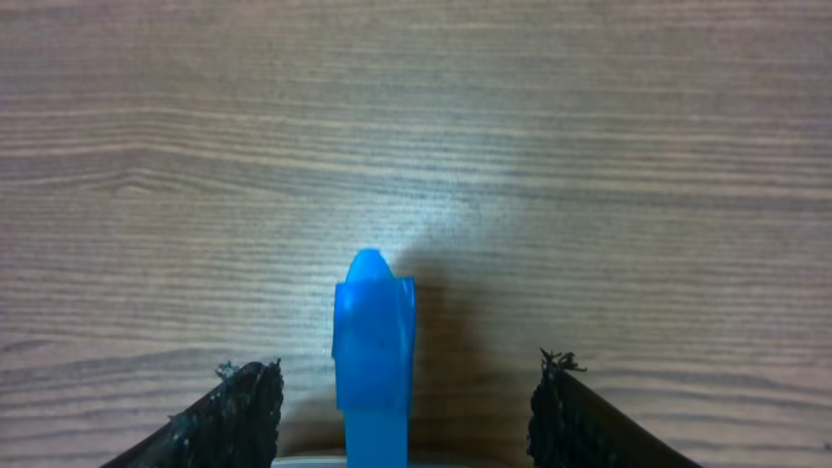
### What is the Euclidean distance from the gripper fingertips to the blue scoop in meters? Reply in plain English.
The blue scoop lies roughly 0.023m from the fingertips.

